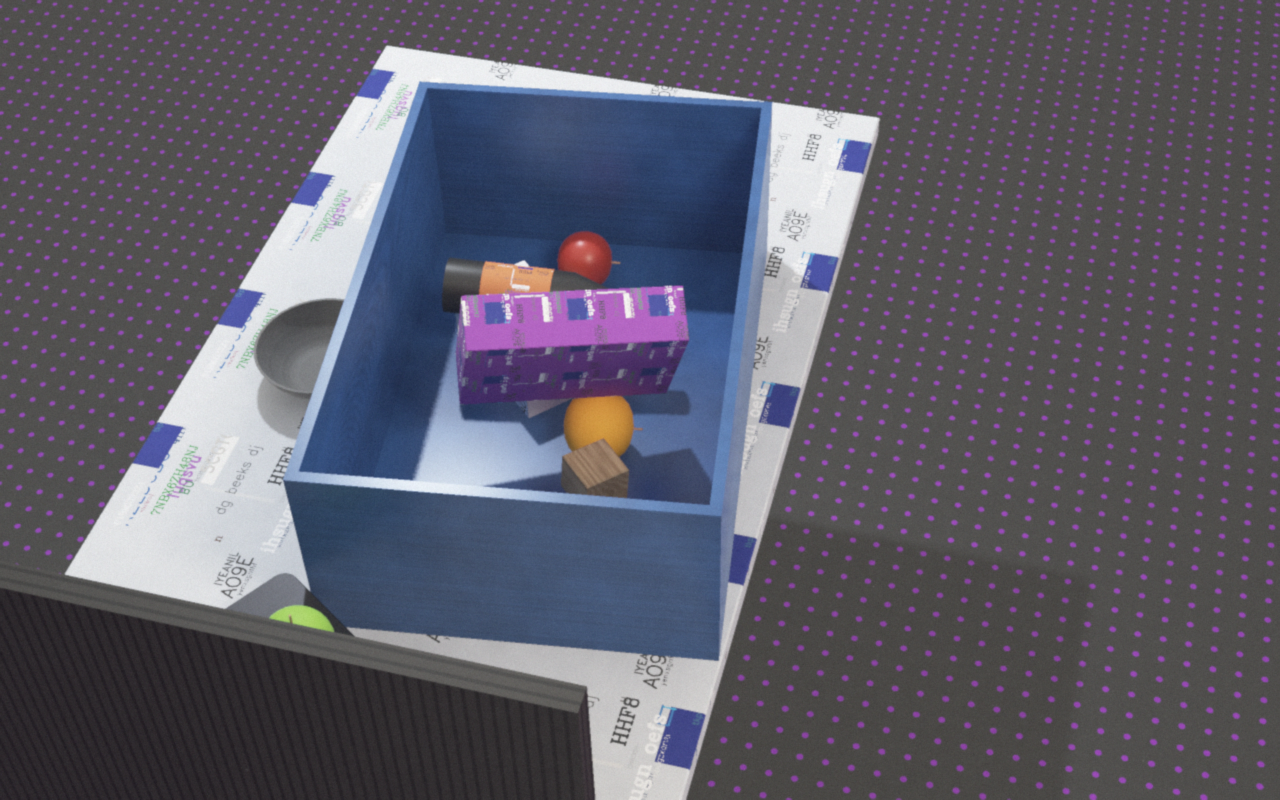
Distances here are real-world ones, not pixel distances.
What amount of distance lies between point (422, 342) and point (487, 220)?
0.194 m

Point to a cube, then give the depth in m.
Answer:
(594, 471), 1.811 m

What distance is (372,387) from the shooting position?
1927mm

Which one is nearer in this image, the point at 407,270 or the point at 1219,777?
the point at 407,270

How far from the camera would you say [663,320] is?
1794 mm

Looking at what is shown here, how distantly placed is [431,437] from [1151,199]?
1.808 m

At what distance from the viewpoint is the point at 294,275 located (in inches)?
86.09

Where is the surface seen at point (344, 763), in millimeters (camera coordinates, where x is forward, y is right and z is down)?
(1226, -197, 242)

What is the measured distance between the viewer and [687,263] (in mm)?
2181

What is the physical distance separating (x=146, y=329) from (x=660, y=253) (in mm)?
1299

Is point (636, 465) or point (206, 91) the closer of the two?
point (636, 465)

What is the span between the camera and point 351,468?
186.7cm

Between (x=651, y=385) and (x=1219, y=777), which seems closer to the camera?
(x=651, y=385)

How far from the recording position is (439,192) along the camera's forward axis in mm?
2175

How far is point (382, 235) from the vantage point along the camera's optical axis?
192.0 centimetres

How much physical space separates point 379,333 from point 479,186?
11.97 inches

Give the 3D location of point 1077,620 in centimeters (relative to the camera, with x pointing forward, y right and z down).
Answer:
(269.1, 64.0, 32.3)

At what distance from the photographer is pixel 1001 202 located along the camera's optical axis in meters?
3.335
